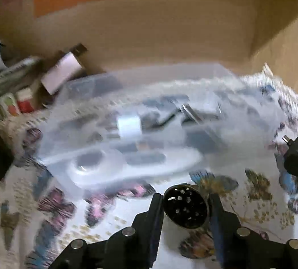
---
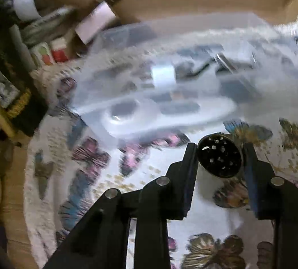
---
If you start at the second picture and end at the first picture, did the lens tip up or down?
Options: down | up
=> up
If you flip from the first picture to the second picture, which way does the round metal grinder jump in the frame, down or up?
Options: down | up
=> up
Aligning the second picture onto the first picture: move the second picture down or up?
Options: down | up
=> down
